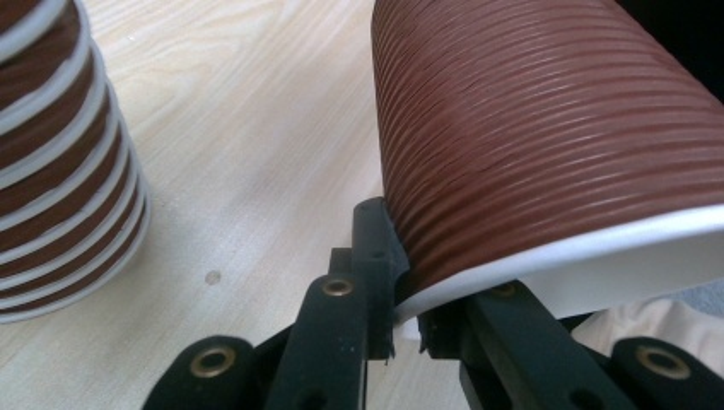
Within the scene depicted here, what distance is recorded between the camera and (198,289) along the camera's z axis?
0.16m

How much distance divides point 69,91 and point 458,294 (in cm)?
10.5

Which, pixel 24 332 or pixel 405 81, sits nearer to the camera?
pixel 405 81

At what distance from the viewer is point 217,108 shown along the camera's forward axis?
0.21 metres

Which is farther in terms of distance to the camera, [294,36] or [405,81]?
[294,36]

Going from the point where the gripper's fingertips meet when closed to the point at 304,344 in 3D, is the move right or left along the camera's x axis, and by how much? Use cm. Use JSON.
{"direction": "left", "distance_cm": 1.9}

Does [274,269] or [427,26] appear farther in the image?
[274,269]

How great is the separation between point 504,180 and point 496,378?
3.7 centimetres

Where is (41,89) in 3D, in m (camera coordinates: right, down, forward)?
(-0.073, -0.026, 0.084)

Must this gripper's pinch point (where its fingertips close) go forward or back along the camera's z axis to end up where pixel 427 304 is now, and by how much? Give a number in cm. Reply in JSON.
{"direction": "back", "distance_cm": 3.6}

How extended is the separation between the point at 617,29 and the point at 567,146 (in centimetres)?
3.9

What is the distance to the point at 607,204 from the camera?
0.06 metres

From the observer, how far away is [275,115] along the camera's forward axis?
0.724 feet

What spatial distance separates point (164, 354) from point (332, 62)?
20.6cm

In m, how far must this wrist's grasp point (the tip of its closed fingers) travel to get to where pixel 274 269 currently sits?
0.08

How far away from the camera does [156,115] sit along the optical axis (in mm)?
196

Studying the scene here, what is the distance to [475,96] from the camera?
0.08 meters

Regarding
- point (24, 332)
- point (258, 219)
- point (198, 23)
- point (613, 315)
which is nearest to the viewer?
point (24, 332)

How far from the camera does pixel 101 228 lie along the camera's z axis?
127 millimetres

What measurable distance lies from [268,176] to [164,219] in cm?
5.4

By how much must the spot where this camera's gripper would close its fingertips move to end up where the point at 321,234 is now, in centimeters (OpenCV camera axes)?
(-3.0, 0.9, 7.5)

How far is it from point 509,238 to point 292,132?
17.1cm

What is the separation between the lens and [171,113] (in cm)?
20.0

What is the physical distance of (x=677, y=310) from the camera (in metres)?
0.22

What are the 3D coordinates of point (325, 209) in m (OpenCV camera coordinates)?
(-0.018, 0.003, 0.196)

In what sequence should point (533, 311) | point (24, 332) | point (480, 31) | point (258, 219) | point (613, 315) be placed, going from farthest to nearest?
1. point (613, 315)
2. point (258, 219)
3. point (24, 332)
4. point (480, 31)
5. point (533, 311)

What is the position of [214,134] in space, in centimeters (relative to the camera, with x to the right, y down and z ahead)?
(-7.9, -3.8, 20.1)
